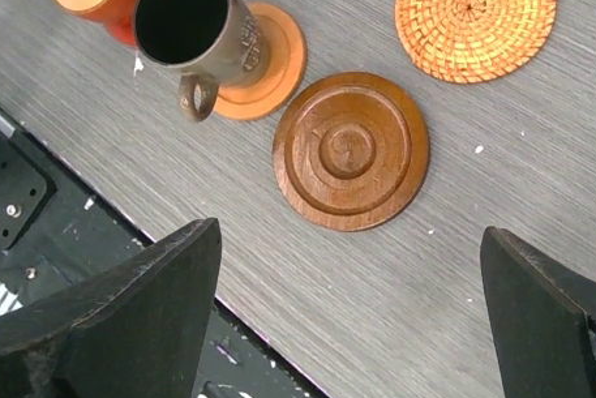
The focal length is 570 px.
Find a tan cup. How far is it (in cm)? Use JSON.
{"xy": [193, 16], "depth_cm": 37.1}
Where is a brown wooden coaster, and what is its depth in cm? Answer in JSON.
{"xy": [351, 142], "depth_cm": 38.6}
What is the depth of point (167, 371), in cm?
11.1
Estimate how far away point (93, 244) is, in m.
0.436
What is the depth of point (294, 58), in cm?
40.8
